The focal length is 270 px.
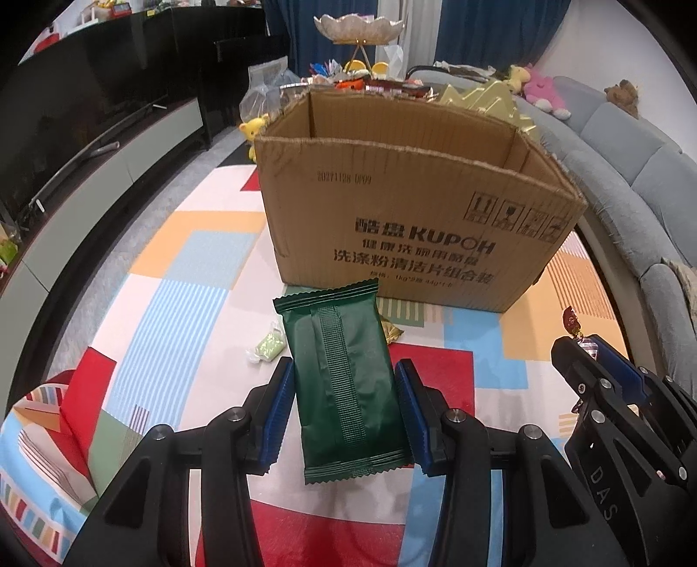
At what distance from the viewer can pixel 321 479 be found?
95 mm

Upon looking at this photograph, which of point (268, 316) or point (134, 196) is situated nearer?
point (268, 316)

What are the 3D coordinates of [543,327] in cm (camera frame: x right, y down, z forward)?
(22.0, 3.5, 23.7)

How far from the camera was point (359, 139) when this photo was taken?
10.08 inches

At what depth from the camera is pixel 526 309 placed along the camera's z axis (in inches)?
9.91

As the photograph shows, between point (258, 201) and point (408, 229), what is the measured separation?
9.93 inches

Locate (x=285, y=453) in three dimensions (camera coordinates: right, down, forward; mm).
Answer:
(-45, 117, 173)

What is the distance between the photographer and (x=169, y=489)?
0.149ft

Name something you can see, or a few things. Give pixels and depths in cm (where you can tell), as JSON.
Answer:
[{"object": "green packet", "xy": [344, 383], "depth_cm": 11.2}, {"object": "gold candy", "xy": [392, 334]}, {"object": "cardboard box", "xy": [409, 210], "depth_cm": 16.2}]

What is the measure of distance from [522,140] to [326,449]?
311 millimetres

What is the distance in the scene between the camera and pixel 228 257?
11.15 inches

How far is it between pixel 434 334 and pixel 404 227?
0.353ft

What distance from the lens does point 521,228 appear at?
15.3cm

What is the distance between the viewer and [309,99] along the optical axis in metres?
0.220

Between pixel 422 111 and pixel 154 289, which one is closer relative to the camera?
pixel 422 111

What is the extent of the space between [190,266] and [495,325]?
0.342 meters

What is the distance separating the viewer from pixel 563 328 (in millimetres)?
237
